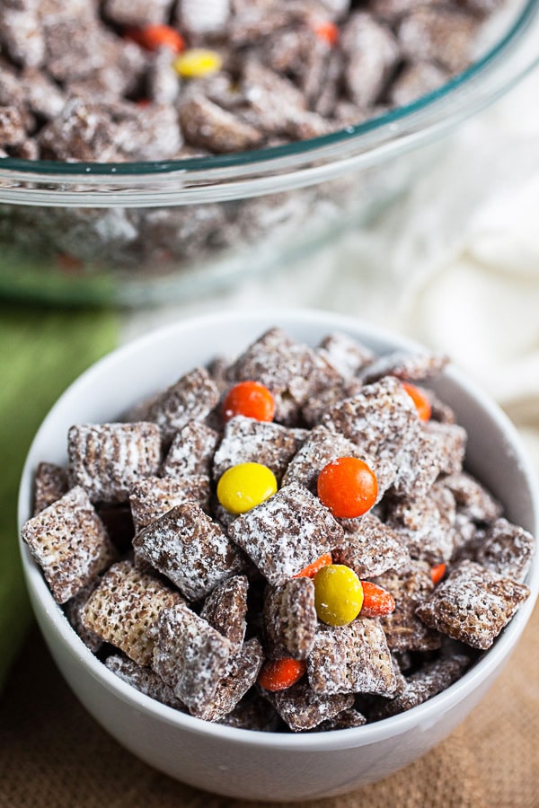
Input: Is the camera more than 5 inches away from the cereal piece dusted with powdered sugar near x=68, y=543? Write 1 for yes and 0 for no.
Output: 1
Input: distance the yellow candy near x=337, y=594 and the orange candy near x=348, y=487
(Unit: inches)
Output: approx. 0.9 inches
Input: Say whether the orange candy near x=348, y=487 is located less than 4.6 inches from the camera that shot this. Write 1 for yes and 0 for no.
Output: 0
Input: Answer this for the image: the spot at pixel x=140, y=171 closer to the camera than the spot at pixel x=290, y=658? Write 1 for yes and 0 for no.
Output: 0
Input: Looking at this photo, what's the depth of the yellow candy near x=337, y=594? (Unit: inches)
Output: approx. 10.3 inches
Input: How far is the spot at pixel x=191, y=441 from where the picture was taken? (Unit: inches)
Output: approx. 11.3 inches
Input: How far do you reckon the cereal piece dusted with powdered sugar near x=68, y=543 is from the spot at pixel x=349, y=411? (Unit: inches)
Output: approx. 2.6 inches
